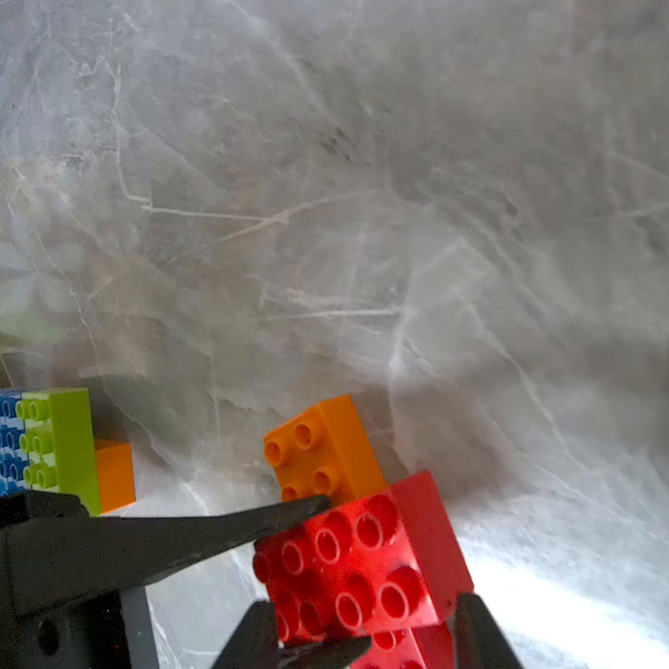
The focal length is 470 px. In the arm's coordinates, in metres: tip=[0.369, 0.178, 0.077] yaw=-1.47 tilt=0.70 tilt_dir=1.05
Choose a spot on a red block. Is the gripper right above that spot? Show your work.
Red block: pixel (369, 570)
Going straight down, the gripper lands at: (411, 573)
Gap right in the picture ≈ -0.012 m
Gap up in the picture ≈ -0.003 m
Picture right, in the arm's axes = (cos(yaw), sin(yaw)) = (cos(-1.47), sin(-1.47)) = (0.101, -0.995)
Picture up, in the arm's axes = (-sin(yaw), cos(yaw)) = (0.995, 0.101)
Move = gap right × picture right + gap up × picture up = -0.012 × (0.101, -0.995) + (-0.003) × (0.995, 0.101) = (-0.004, 0.012) m
Target = tip + move = (0.369, 0.178) + (-0.004, 0.012) = (0.365, 0.190) m
Length of the move = √((-0.004)² + 0.012²) = 0.013 m
Lined up (within 0.02 m)? 0.013 < 0.02, so yes
